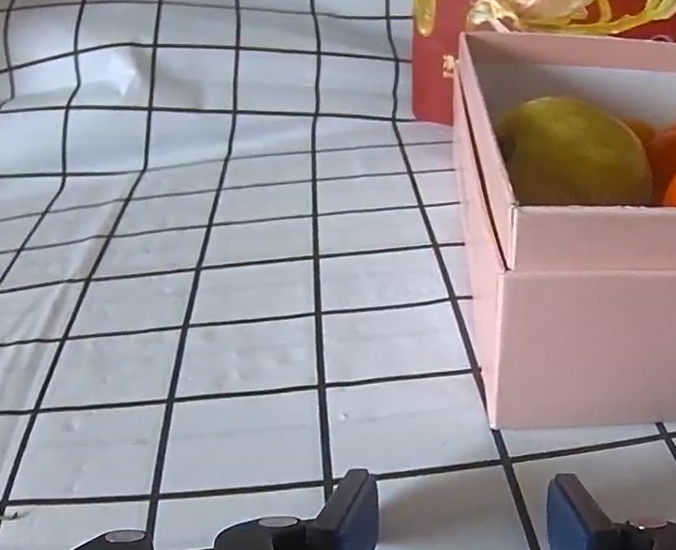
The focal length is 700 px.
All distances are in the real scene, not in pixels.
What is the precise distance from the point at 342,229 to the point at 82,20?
0.218m

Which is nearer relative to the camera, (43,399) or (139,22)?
(43,399)

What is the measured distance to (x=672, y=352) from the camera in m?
0.173

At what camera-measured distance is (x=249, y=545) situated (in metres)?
0.092

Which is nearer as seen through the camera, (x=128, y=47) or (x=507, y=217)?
(x=507, y=217)

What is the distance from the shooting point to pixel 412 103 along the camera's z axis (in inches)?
16.24

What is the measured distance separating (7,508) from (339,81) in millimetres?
303

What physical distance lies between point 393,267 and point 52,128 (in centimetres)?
22.2

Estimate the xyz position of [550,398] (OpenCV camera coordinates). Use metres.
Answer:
(0.058, 0.034, 0.185)

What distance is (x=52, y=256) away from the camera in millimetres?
305

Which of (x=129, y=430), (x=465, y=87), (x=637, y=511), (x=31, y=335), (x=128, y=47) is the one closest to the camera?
(x=637, y=511)

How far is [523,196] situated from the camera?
22.3 centimetres

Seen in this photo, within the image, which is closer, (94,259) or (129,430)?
(129,430)

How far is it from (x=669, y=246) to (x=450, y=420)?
7.9 centimetres

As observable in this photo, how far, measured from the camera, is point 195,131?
0.384 meters

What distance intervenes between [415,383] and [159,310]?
0.104 meters

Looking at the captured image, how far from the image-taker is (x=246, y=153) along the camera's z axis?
1.277ft

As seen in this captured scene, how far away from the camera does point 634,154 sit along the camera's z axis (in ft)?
0.745

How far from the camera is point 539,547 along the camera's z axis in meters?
0.155

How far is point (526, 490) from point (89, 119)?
30.8cm

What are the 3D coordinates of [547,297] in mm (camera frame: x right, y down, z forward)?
(51, 5, 168)

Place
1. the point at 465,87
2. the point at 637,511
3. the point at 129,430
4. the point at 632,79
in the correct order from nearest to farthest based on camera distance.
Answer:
the point at 637,511, the point at 129,430, the point at 465,87, the point at 632,79

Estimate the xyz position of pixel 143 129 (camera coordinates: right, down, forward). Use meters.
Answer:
(-0.110, -0.081, 0.377)
